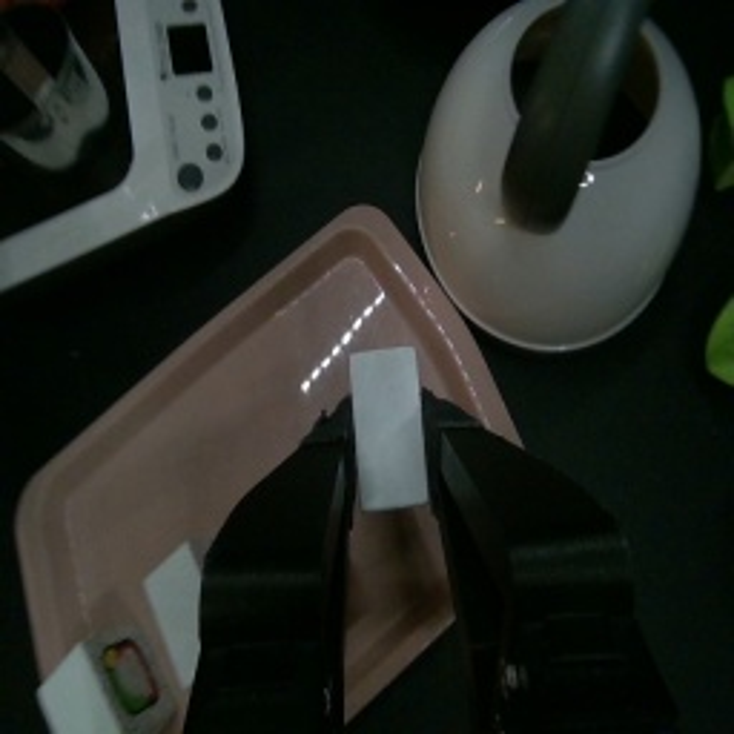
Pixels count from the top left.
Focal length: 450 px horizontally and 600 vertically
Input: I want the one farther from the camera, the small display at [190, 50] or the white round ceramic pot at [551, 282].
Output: the small display
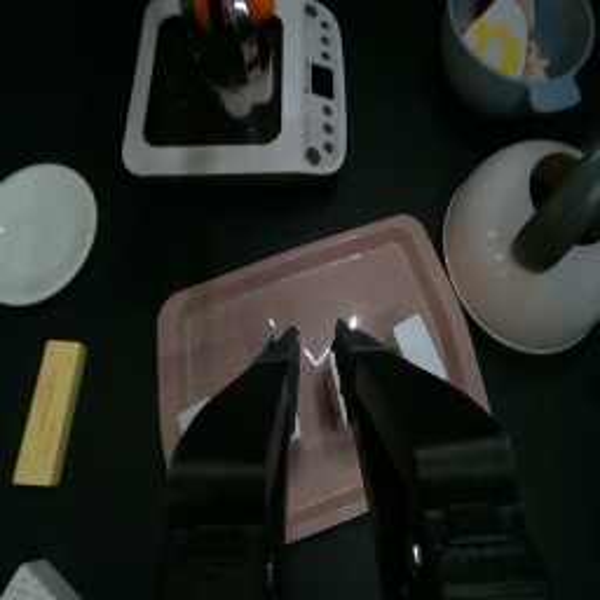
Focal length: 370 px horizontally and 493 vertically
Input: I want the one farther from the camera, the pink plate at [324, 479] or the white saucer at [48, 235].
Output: the white saucer
